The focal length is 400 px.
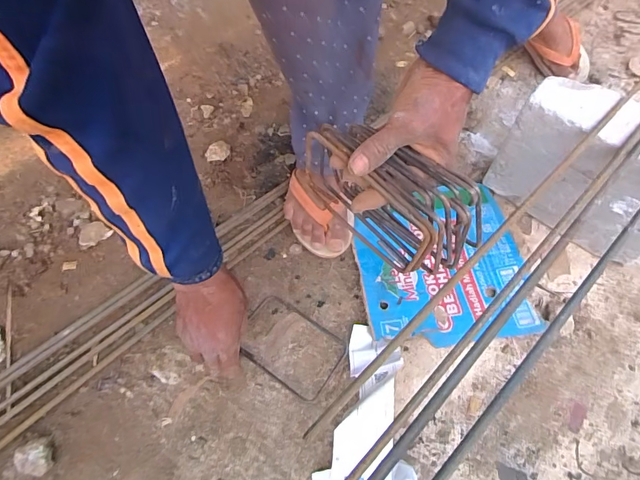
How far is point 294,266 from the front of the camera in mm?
620

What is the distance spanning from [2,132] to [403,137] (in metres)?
0.772

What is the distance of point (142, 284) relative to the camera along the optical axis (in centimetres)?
60.1

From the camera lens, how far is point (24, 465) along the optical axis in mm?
483

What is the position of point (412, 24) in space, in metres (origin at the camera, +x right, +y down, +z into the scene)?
(0.208, -0.483, 0.893)

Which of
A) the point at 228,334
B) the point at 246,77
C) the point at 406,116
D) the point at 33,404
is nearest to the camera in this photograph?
the point at 406,116

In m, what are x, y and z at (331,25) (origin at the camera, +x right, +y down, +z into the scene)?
(0.015, -0.249, 0.470)

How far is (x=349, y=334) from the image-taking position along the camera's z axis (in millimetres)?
563

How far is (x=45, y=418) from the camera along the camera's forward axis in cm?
53.2

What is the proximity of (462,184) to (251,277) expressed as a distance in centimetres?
38.3

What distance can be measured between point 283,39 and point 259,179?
271mm

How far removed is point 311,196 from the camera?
611 mm

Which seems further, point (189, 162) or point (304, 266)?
point (304, 266)

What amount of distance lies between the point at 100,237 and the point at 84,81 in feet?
1.576

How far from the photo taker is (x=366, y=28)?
489 mm

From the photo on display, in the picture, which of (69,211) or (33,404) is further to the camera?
(69,211)

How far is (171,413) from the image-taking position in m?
0.530

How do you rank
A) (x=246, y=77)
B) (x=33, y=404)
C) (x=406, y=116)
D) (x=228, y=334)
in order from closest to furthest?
(x=406, y=116), (x=228, y=334), (x=33, y=404), (x=246, y=77)

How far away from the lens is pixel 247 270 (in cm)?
61.9

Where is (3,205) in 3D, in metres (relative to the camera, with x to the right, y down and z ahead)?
(-0.504, -0.055, 0.690)

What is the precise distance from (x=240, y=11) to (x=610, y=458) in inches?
41.19

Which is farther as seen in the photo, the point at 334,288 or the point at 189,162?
the point at 334,288

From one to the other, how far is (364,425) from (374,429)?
1.2 cm
